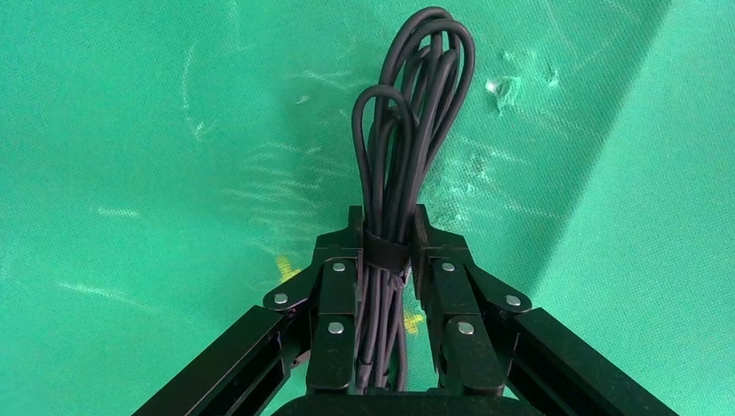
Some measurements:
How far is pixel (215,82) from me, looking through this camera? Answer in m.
0.156
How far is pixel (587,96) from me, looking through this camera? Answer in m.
0.150
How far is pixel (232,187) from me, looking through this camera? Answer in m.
0.170
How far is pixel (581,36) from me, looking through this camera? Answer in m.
0.144
